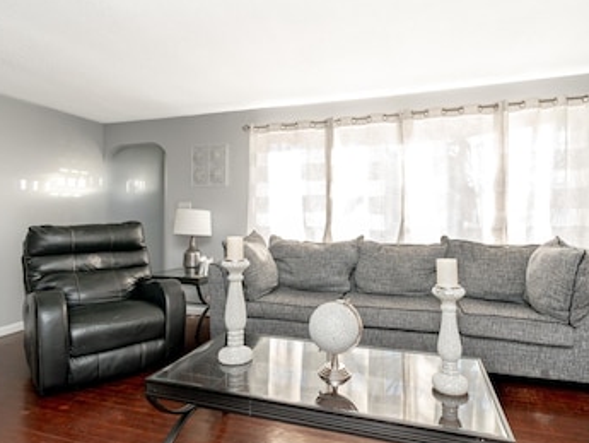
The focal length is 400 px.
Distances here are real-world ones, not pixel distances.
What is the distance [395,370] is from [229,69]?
8.10ft

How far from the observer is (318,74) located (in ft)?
10.5

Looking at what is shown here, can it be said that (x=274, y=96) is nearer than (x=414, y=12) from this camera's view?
No

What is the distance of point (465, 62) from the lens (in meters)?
2.92

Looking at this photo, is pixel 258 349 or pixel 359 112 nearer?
pixel 258 349

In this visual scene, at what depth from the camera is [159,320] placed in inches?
113

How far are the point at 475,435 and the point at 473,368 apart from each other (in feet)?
2.14

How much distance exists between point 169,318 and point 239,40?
1.99 m

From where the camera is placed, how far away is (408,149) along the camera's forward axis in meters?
3.59

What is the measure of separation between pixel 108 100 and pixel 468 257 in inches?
142

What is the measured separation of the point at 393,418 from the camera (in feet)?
4.38

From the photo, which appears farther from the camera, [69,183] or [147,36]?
[69,183]

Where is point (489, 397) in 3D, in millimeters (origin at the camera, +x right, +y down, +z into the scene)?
(753, 675, 1515)

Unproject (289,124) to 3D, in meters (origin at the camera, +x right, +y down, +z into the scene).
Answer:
(-0.04, -0.99, 3.99)

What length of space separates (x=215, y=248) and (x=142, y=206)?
125 cm

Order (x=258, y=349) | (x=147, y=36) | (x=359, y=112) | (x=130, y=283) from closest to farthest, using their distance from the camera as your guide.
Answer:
(x=258, y=349)
(x=147, y=36)
(x=130, y=283)
(x=359, y=112)

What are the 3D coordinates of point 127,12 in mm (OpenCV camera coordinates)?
(-933, -1171, 2240)

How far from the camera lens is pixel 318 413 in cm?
140

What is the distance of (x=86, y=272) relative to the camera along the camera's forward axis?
10.2ft

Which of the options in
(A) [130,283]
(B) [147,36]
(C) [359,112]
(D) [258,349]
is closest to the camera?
(D) [258,349]

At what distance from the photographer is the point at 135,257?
340 centimetres

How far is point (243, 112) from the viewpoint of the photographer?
13.9 ft

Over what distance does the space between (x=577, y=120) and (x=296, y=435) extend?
10.3 feet
